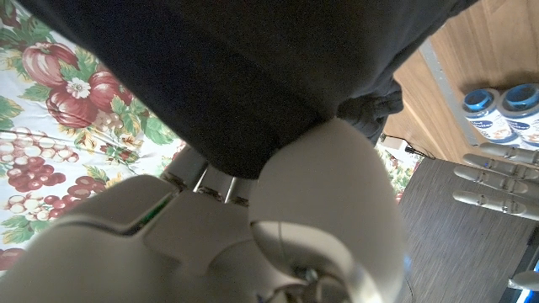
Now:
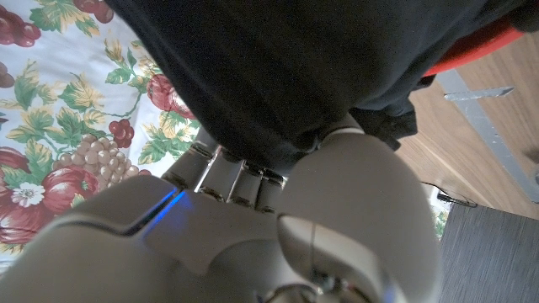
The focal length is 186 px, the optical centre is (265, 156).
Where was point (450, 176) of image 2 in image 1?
[417, 128]
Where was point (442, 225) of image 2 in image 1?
[407, 178]
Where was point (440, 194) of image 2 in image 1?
[407, 147]
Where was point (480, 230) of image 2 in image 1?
[441, 197]
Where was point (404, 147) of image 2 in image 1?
hidden
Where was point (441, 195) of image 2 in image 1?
[408, 148]
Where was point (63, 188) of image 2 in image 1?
[104, 88]
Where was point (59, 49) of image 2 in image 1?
out of view
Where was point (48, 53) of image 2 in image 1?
out of view
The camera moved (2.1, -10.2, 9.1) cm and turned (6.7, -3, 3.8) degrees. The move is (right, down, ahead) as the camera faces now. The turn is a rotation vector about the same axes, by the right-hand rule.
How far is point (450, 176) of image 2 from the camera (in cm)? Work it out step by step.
In image 1: (417, 128)
Lens distortion: small
Without the rotation = (417, 128) rotated by (-6.7, 3, -3.8) degrees = (430, 139)
Shift in y = 139 − 176 = -37 px
Pixels from centre = 139 − 156 = -17 px
Depth = (focal length × move down − pixels from centre × move ahead) / shift = (186 × (-10.2) − (-17) × 9.1) / (-37) = (-1897.2 − (-154.7)) / (-37) = -1742.5 / (-37) = 47.1 cm
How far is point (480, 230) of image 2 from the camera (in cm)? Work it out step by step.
In image 1: (441, 197)
Lens distortion: small, but non-square pixels can throw off triangulation
Depth by eye ≈ 138.2 cm
